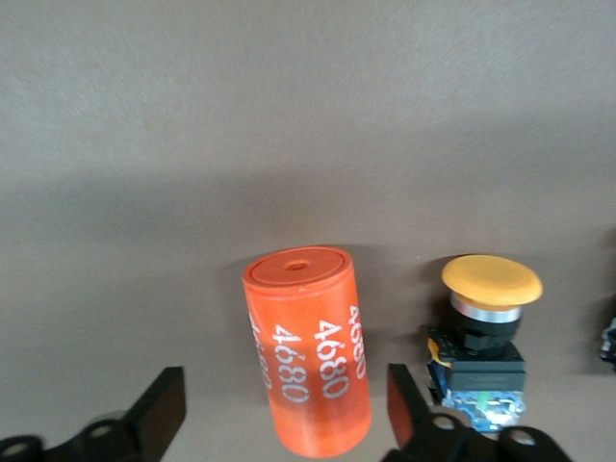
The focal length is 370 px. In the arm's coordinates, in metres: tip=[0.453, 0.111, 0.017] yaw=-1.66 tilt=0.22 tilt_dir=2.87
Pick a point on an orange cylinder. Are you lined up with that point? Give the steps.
Orange cylinder: pixel (308, 355)
Where the gripper would land: (287, 376)
Gap right in the picture ~ 0.010 m
Gap up in the picture ~ 0.021 m
Picture right, in the arm's axes = (cos(yaw), sin(yaw)) = (cos(-1.66), sin(-1.66)) = (-0.089, -0.996)
Picture up, in the arm's axes = (-sin(yaw), cos(yaw)) = (0.996, -0.089)
Move = gap right * picture right + gap up * picture up = 0.010 * (-0.089, -0.996) + 0.021 * (0.996, -0.089) = (0.020, -0.012) m
New position = tip + move = (0.453, 0.111) + (0.020, -0.012) = (0.473, 0.099) m
Distance to move = sqrt(0.020**2 + (-0.012)**2) = 0.023 m
Lined up (within 0.02 m)? 0.023 >= 0.02, so no
